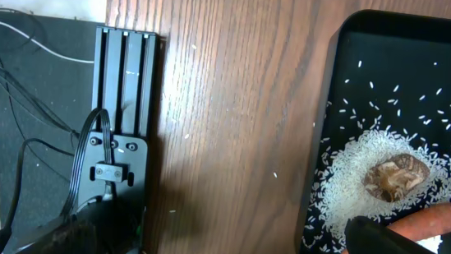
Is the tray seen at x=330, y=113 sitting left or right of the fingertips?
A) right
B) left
A

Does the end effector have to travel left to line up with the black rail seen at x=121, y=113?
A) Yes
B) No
A

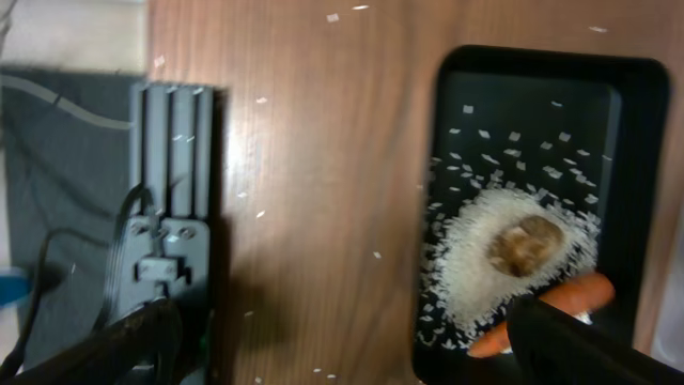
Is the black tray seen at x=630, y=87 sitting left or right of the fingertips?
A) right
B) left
A

